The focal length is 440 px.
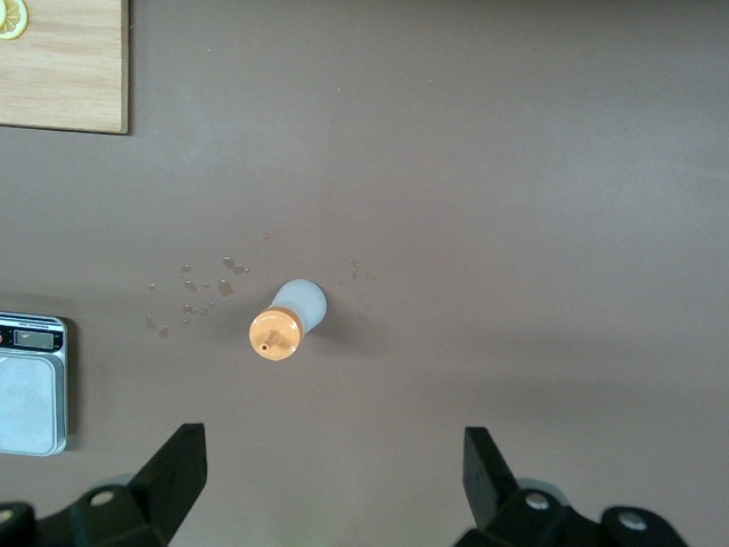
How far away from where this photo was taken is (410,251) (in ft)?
1.964

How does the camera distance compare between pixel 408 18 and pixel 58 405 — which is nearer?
pixel 408 18

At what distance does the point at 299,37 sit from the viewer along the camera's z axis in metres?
0.562

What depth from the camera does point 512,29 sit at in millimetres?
555

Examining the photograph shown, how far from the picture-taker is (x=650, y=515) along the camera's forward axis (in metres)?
0.096

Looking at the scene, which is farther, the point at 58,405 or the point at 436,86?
the point at 58,405

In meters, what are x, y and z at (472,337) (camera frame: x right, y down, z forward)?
(0.146, 0.087, 0.614)

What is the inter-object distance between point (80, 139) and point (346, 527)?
67.0 cm

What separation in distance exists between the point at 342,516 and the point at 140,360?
0.377m

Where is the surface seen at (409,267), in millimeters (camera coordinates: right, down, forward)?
(57, -11, 602)

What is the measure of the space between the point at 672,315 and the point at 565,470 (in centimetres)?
26.7

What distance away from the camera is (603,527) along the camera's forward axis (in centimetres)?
9.9

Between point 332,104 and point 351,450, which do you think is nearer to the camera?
point 332,104

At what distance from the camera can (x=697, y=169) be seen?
573 mm

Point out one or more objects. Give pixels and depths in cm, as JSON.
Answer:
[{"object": "upright whitish orange-capped squeeze bottle", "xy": [287, 320], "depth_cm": 44.9}]

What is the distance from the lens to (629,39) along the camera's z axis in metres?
0.553

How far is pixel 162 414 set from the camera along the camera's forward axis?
2.108 ft

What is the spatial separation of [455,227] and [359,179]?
143 mm
